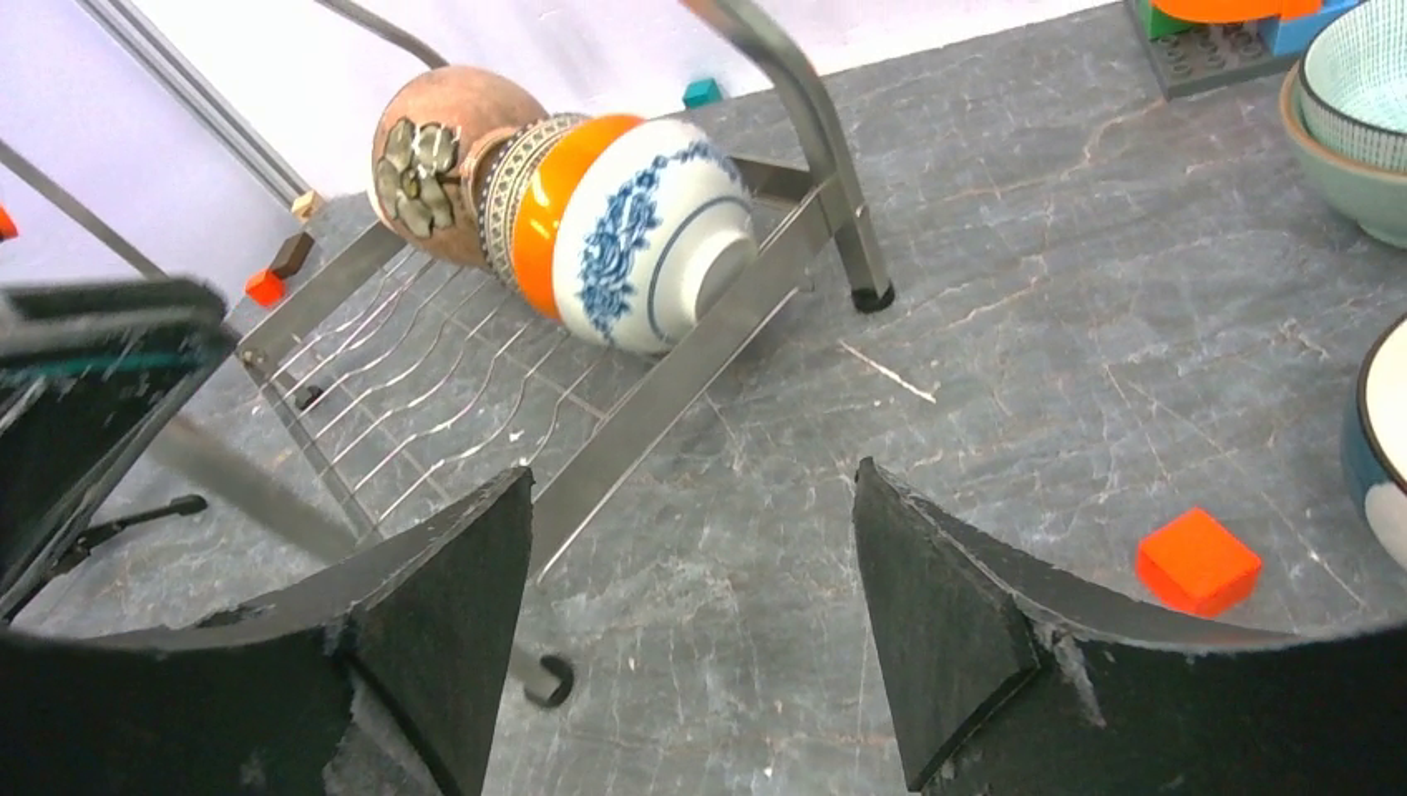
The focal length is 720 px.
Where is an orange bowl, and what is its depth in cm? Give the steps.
Position in the image: (559, 173)
Edges: (524, 298), (600, 117)
Size in pixels = √((600 − 524)² + (298 − 117)²) = 196 px
Actual size ≈ 9.3 cm
Depth = focal length × actual size ÷ size in pixels = 720 × 9.3 ÷ 196 = 34.2 cm
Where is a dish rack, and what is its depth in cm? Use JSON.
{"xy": [402, 332], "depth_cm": 59.3}
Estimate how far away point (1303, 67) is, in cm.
27.9
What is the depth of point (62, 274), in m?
0.707
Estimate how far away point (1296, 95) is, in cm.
28.1
